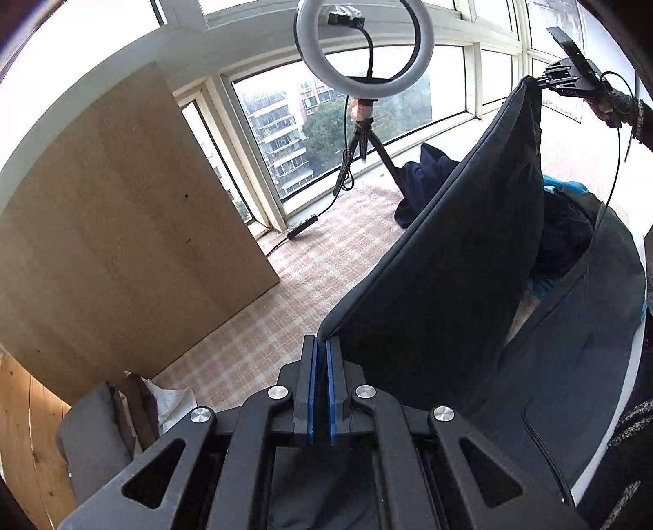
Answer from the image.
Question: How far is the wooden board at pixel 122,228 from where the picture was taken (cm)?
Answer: 25.8 cm

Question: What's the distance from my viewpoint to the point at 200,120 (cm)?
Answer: 35.8 cm

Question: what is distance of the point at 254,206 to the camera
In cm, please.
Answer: 50.1 cm

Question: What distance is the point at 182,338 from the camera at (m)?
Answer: 0.381 m

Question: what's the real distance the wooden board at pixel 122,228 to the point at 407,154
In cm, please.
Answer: 71.1 cm

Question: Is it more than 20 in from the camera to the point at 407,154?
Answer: yes

